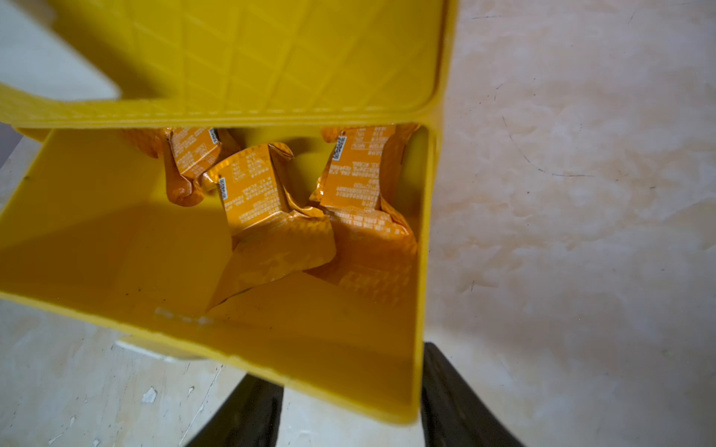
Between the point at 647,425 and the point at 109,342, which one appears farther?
the point at 109,342

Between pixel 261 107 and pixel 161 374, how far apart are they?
0.256 metres

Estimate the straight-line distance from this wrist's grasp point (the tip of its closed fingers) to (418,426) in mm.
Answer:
115

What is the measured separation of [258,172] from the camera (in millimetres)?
149

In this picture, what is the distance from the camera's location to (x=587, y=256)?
17.5 centimetres

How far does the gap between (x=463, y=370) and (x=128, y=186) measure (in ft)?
0.809

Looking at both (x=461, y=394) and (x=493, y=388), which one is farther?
(x=493, y=388)

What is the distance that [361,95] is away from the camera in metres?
0.060

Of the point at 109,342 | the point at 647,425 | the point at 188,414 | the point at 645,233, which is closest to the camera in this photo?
the point at 647,425

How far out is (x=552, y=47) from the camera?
9.37 inches

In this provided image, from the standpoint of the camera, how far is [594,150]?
7.77 inches

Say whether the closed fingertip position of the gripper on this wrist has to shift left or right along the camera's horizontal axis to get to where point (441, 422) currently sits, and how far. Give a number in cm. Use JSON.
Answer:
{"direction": "right", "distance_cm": 2.7}

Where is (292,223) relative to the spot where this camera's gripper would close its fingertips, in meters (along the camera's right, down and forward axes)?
(-0.031, -0.046, 0.040)

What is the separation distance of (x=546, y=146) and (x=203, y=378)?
33.7 cm

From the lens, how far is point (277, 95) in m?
0.064

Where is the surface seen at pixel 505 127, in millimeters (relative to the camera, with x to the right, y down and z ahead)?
(138, -72, 221)

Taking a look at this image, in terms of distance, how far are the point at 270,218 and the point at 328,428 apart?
146 millimetres

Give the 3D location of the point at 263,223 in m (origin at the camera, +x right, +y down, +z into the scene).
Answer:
(-0.047, 0.004, 0.139)

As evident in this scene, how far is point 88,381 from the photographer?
0.231 metres

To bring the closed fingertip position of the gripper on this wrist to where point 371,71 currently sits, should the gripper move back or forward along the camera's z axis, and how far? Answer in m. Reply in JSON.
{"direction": "back", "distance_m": 0.041}

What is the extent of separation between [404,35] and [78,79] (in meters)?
0.078

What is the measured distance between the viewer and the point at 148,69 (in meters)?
0.063

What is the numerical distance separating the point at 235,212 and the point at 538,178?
8.87 inches

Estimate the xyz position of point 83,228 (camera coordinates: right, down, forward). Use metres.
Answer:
(-0.150, 0.007, 0.141)

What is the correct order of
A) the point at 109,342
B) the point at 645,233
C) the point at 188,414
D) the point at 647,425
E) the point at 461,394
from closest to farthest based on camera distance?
the point at 461,394 → the point at 647,425 → the point at 645,233 → the point at 188,414 → the point at 109,342

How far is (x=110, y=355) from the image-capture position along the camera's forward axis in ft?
0.770
